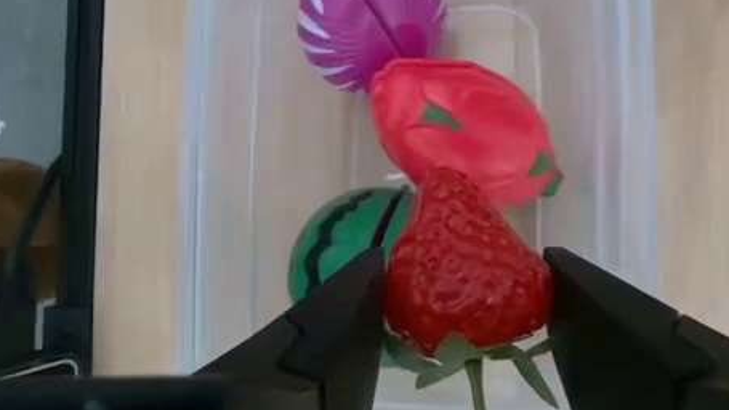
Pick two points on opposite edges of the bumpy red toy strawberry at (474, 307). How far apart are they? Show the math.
True size ≈ 2.8 cm
Endpoints: (419, 358), (534, 252)
Apparent size = √((534 - 419)² + (358 - 252)²) = 156 px
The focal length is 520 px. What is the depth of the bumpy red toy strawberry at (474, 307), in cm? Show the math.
Depth = focal length × true size / apparent size = 520 × 2.8 / 156 = 9.3 cm
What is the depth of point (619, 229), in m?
0.202
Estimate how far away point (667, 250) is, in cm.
19.9
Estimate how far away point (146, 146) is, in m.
0.243
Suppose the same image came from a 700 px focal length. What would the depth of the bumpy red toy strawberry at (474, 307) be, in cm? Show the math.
Depth = focal length × true size / apparent size = 700 × 2.8 / 156 = 12.6 cm
